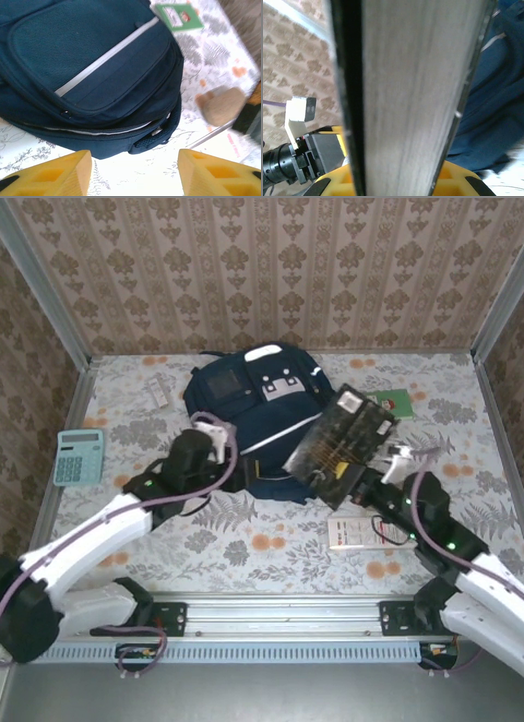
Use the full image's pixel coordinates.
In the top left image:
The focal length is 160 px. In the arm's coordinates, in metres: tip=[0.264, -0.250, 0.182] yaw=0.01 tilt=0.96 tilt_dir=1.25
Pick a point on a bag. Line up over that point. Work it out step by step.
Bag: at (89, 61)
Going straight down, the gripper lands at: (87, 166)
Offset right in the image: about -0.022 m
Offset up in the image: about 0.134 m
Image right, in the arm's axes = (cos(yaw), sin(yaw)) = (cos(0.01), sin(0.01)) = (1.000, 0.010)
Image up, in the arm's axes = (-sin(yaw), cos(yaw)) = (-0.010, 1.000)
Move = offset right * image right + offset up * image up = -0.022 * (1.000, 0.010) + 0.134 * (-0.010, 1.000) = (-0.023, 0.134) m
Target = tip + move = (0.264, -0.250) + (-0.023, 0.134) = (0.241, -0.116) m
Length of the move = sqrt((-0.023)^2 + 0.134^2) = 0.136 m
Lined up before the move (within 0.02 m)? 0.136 >= 0.02, so no
